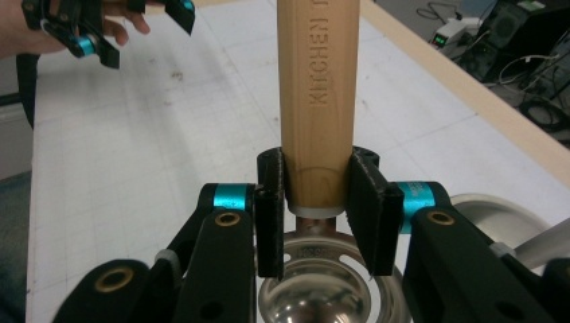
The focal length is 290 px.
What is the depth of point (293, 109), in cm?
9.0
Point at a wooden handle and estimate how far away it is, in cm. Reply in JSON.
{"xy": [317, 23], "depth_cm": 8.2}
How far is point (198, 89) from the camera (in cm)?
38.3
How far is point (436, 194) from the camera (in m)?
0.073
